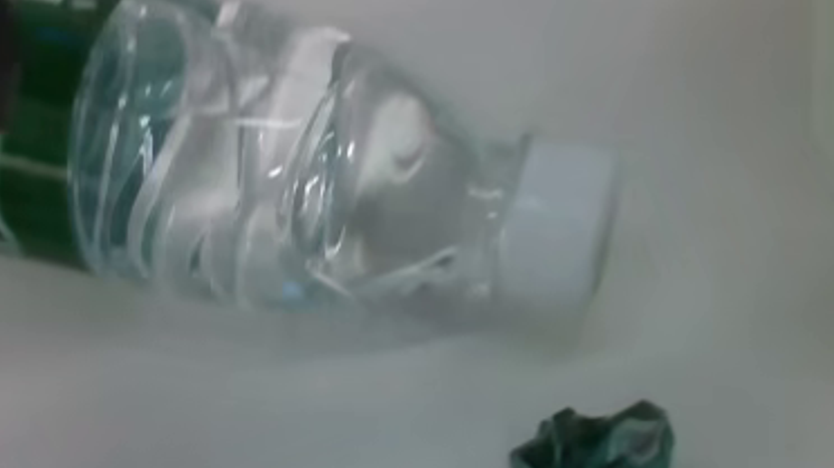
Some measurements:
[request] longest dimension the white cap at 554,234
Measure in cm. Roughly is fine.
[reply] 3 centimetres.
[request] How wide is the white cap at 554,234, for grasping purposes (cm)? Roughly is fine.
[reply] 2 centimetres.
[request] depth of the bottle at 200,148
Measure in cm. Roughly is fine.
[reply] 25 centimetres.
